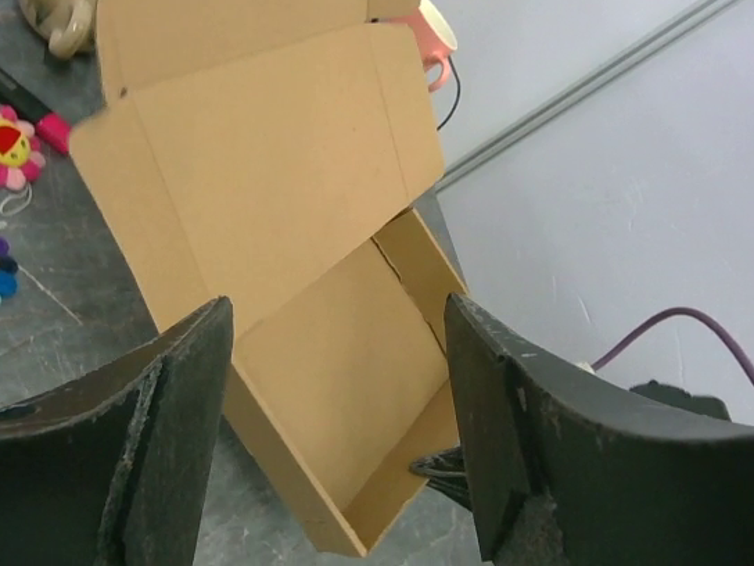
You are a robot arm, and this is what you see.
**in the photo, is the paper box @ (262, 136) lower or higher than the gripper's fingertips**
Higher.

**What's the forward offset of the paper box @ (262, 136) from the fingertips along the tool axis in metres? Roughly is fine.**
0.23 m.

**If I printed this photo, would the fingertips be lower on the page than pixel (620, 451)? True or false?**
False.

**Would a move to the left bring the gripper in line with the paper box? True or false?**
true

